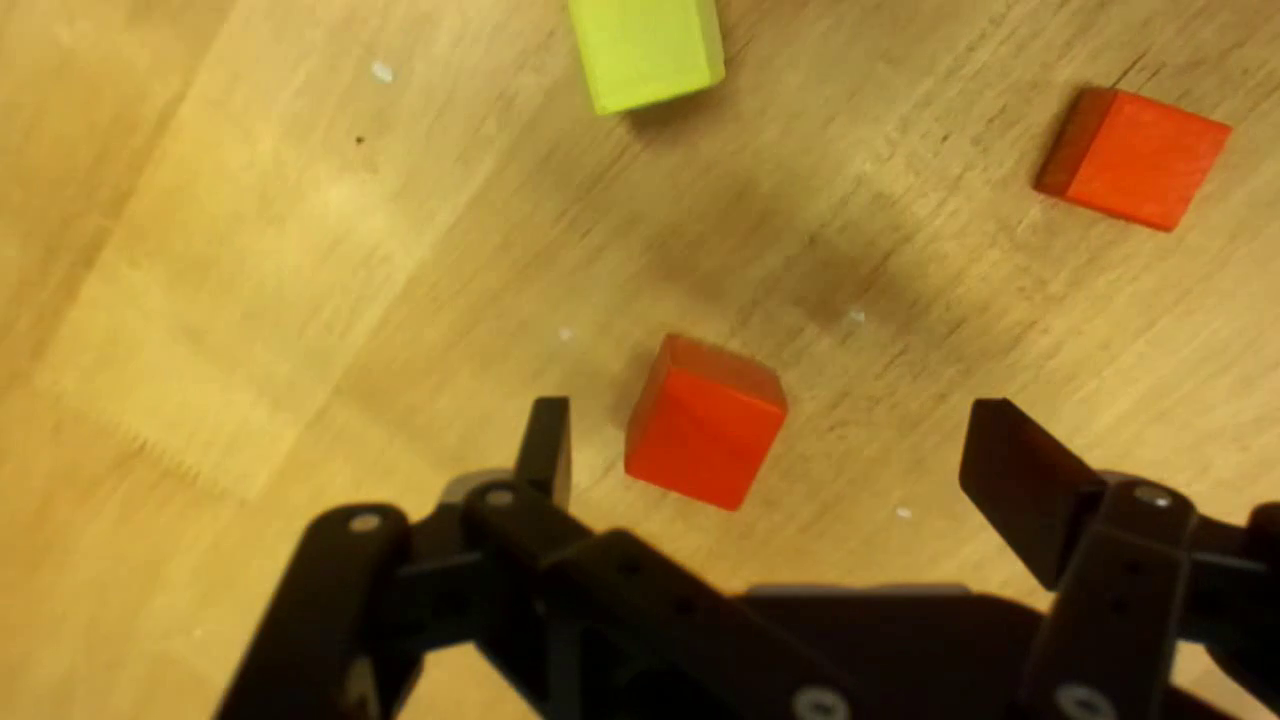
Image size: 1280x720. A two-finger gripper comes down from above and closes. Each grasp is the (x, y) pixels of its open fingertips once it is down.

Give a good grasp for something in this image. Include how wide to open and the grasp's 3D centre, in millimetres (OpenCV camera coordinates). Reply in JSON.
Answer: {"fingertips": [[1027, 126], [1208, 189]], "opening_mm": 54, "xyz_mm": [128, -55, 197]}

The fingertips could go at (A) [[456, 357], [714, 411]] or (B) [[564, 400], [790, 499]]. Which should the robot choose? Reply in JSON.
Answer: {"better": "B", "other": "finger_hits_object"}

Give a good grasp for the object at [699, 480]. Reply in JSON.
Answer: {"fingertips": [[611, 378], [789, 439]]}

